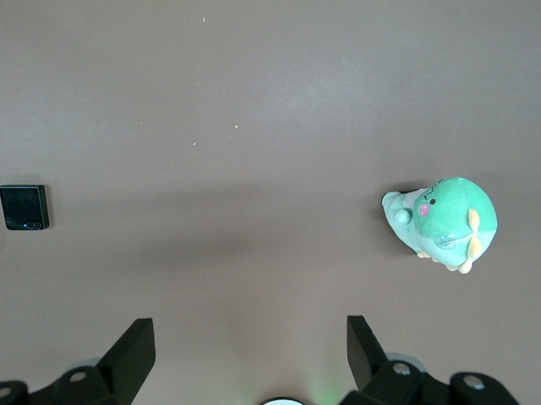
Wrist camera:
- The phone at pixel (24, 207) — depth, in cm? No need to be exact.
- 59 cm
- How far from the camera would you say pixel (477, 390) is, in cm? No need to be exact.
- 9 cm
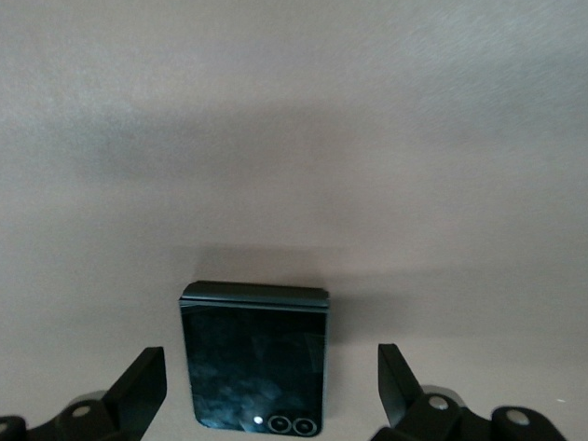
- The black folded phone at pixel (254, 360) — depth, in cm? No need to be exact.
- 17 cm
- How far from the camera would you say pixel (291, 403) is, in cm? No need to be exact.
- 18 cm
